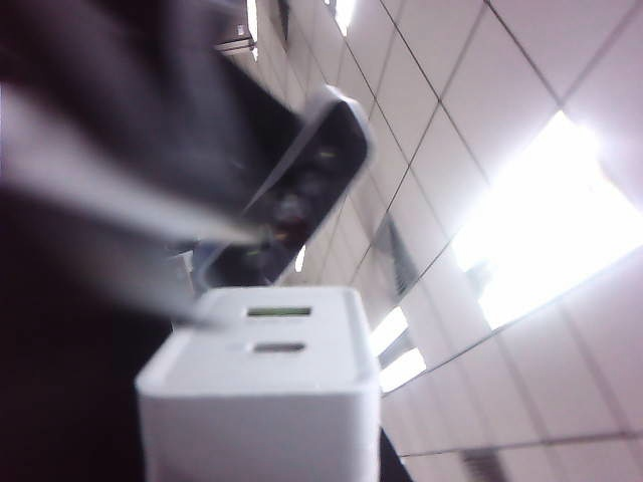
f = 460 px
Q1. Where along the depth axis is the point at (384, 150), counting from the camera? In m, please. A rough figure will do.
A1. 3.16 m or so.

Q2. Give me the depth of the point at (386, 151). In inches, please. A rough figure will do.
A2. 123 in.

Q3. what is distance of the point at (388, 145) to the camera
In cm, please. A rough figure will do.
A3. Around 309 cm.

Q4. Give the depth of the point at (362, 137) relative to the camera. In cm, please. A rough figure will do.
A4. 14 cm.

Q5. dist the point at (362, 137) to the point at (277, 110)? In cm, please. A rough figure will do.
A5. 3 cm or so.

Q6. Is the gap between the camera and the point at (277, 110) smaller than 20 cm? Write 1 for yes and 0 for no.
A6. 1

